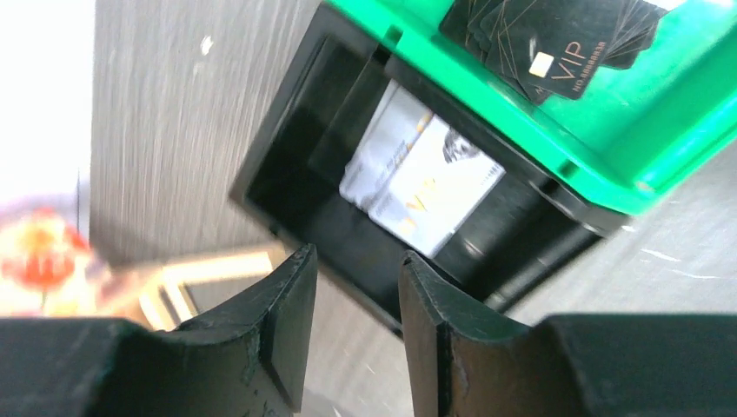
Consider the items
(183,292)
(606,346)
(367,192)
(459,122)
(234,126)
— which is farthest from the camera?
(183,292)

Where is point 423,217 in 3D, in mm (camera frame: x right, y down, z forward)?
(41, 3, 260)

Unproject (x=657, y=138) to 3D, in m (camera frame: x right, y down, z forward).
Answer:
(0.140, -0.036, 0.178)

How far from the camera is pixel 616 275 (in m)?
0.24

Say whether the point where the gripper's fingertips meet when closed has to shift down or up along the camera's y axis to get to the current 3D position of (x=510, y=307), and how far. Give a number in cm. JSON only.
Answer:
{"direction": "down", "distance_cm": 3.9}

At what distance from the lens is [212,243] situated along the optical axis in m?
0.35

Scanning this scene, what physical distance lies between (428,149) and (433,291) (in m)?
0.16

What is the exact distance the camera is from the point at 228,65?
276 millimetres

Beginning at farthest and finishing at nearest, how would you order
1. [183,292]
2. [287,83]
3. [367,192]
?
[183,292], [367,192], [287,83]

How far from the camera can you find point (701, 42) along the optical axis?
0.18 metres

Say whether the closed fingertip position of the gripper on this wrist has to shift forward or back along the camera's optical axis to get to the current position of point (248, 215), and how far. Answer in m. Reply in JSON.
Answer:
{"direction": "forward", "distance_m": 0.067}

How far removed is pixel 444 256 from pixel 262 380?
8.27 inches

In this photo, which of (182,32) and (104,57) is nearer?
(182,32)

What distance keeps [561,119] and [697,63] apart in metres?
0.06

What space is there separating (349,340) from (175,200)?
203mm

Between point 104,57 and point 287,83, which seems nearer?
point 287,83

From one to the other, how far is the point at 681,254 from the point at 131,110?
16.48 inches

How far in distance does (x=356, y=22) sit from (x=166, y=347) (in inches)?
5.99

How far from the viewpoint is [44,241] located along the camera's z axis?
335mm

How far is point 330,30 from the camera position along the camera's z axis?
16.4cm

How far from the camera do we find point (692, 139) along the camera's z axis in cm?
16.4

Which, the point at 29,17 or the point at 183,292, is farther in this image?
the point at 183,292

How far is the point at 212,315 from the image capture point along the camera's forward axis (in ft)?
0.27

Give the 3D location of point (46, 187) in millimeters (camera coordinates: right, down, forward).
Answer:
(-305, -25, 357)

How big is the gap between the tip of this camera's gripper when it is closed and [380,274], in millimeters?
82

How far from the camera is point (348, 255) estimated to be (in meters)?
0.23

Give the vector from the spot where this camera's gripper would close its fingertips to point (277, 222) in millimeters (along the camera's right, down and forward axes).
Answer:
(-46, -13, 64)
